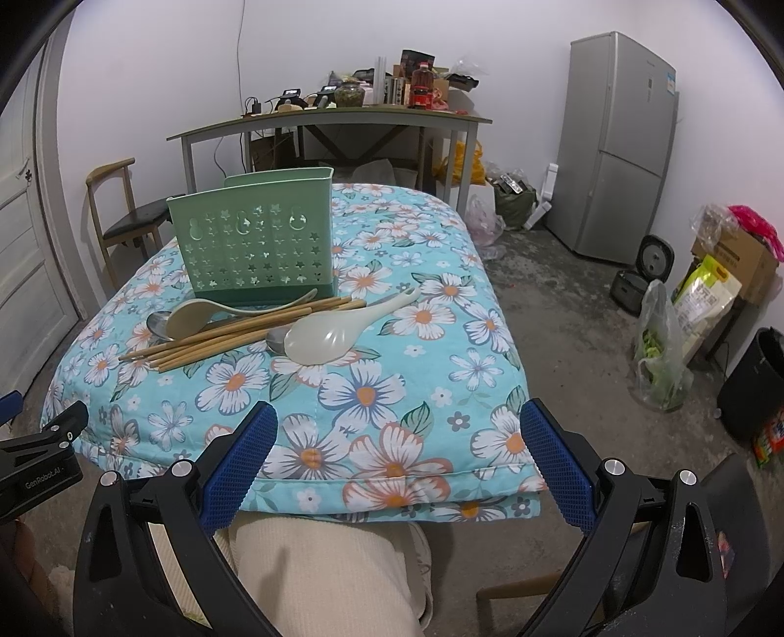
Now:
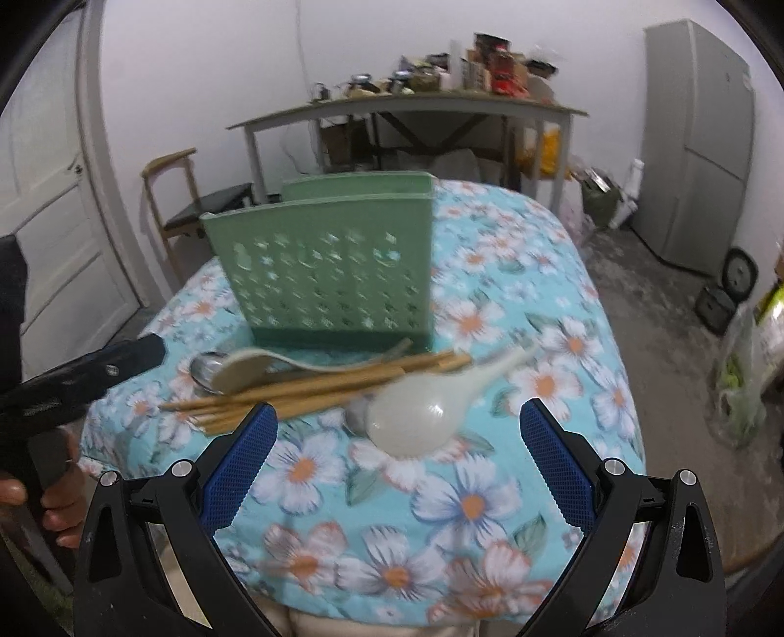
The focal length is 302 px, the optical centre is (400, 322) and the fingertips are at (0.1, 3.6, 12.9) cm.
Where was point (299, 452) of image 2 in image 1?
[233, 369]
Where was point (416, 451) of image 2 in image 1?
[321, 360]
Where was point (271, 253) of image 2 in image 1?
[216, 225]
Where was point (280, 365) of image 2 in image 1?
[218, 316]
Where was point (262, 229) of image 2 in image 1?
[211, 206]
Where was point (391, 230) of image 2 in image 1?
[301, 202]
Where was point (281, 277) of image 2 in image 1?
[222, 244]
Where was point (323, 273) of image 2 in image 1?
[253, 239]
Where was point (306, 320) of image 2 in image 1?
[239, 280]
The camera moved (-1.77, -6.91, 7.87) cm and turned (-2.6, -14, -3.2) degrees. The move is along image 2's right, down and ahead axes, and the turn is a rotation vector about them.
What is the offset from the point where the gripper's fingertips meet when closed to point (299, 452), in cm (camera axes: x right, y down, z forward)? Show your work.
In image 1: (233, 369)
Lens distortion: too large to triangulate
Estimated depth ≈ 19.5 cm
Right of the camera ≈ -7.3 cm
Down from the camera ≈ 9.4 cm
From the fingertips = (right, down, depth) - fingertips = (-7.3, 9.4, 19.5) - (0.1, 3.6, 12.9) = (-7.4, 5.8, 6.6) cm
Between the fingers? no
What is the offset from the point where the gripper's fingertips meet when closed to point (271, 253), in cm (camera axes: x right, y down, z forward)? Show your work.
In image 1: (216, 225)
Lens distortion: too large to triangulate
Estimated depth ≈ 21.7 cm
Right of the camera ≈ -10.1 cm
Down from the camera ≈ -5.4 cm
From the fingertips = (right, down, depth) - fingertips = (-10.1, -5.4, 21.7) - (0.1, 3.6, 12.9) = (-10.2, -9.0, 8.8) cm
Between the fingers? no
